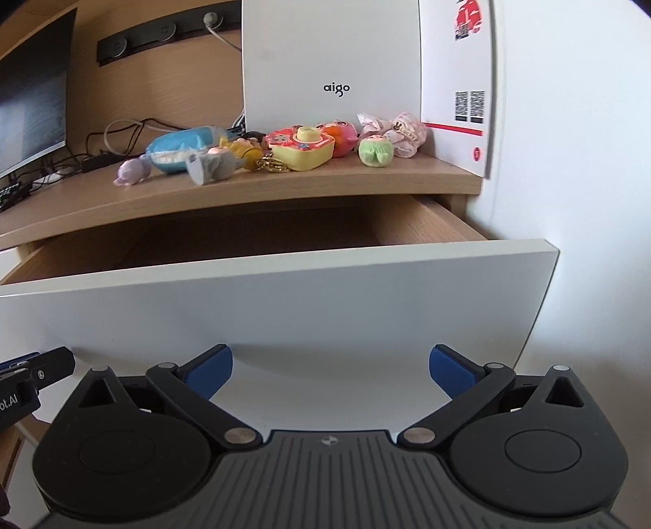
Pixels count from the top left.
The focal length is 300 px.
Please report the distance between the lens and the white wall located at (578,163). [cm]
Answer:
13 centimeters
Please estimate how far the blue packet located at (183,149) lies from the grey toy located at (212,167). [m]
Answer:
0.07 meters
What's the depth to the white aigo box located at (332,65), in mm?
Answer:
283 millimeters
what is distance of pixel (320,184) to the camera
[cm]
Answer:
22 centimeters
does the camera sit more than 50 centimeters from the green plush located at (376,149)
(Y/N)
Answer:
N
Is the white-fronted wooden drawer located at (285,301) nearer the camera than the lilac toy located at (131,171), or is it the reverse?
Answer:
The white-fronted wooden drawer
